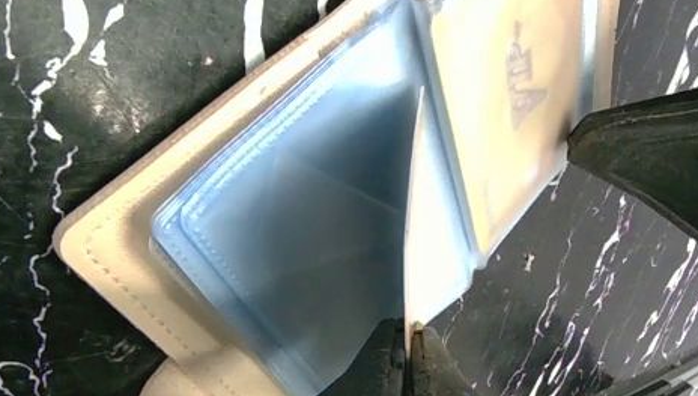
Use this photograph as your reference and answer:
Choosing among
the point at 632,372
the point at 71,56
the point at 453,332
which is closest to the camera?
the point at 71,56

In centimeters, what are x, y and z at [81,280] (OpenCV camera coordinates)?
(-4.7, 1.5, 11.9)

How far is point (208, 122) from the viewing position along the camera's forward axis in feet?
0.395

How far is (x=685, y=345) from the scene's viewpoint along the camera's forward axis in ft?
1.692

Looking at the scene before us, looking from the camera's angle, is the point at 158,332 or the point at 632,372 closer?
the point at 158,332

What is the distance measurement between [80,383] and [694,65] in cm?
26.4

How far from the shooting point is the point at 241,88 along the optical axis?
0.404 ft

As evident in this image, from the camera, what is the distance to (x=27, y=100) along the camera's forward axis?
0.102 m

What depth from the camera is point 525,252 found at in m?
0.235

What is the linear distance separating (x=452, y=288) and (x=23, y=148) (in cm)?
12.4

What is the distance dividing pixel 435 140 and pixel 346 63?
0.120ft

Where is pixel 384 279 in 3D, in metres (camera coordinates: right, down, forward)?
(0.009, 0.021, 0.164)

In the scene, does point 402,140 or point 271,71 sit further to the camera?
point 402,140

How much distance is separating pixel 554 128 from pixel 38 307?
146 millimetres

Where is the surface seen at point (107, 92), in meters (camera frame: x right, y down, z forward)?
(-0.038, -0.016, 0.110)

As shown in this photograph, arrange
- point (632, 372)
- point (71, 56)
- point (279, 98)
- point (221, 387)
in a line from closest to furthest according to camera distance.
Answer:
1. point (71, 56)
2. point (279, 98)
3. point (221, 387)
4. point (632, 372)

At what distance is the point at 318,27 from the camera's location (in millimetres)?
127

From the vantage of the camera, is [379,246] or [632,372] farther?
[632,372]

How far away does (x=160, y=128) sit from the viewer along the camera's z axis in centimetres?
11.8

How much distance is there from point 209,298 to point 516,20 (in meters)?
0.095

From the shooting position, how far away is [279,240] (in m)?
0.137

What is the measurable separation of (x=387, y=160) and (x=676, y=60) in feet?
0.559

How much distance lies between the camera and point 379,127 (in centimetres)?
14.3
